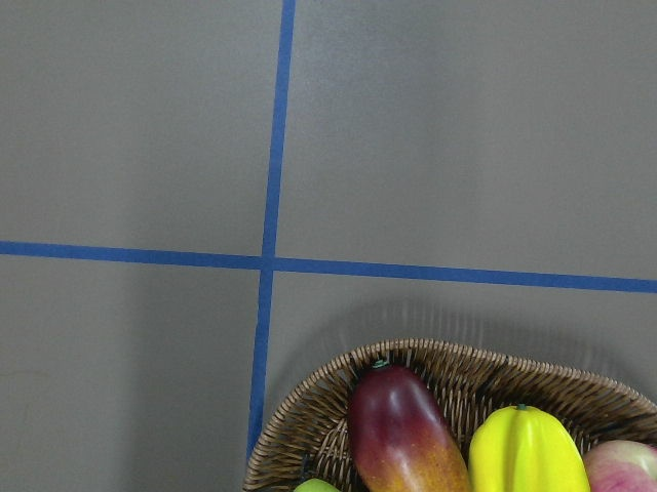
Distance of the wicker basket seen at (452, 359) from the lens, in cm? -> Approximately 32cm.
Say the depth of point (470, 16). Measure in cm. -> Approximately 38cm.
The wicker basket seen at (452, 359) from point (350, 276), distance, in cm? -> Around 9cm, point to point.
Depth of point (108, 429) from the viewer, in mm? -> Approximately 347mm.
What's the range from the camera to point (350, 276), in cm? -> About 36cm.
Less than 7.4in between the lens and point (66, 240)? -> No
